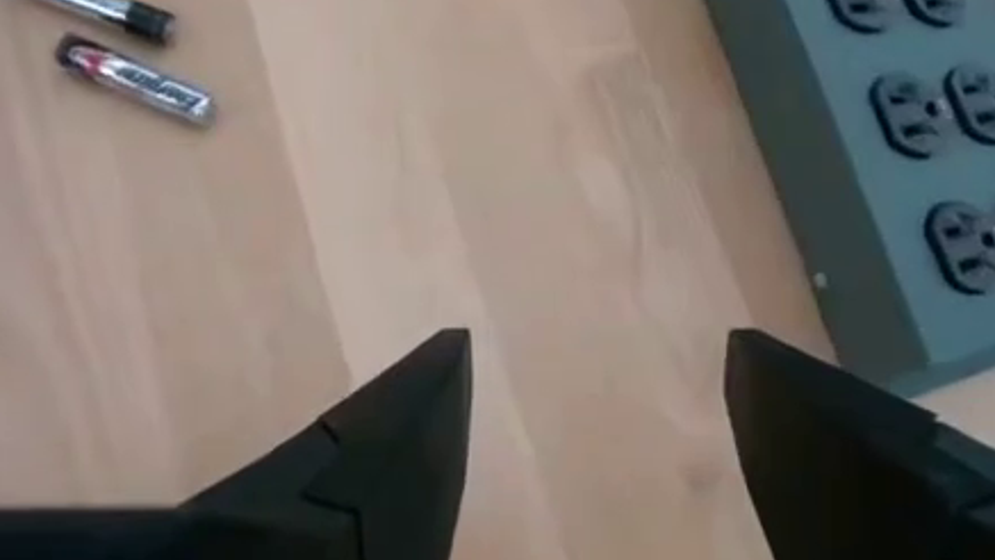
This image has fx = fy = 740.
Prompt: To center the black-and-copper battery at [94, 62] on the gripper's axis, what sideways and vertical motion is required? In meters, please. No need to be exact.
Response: 0.13 m to the left, 0.03 m up

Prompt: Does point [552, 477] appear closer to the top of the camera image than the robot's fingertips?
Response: no

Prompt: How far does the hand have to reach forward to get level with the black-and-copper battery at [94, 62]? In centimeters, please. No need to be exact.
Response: 12 cm

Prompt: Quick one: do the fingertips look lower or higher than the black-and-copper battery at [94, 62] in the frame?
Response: lower

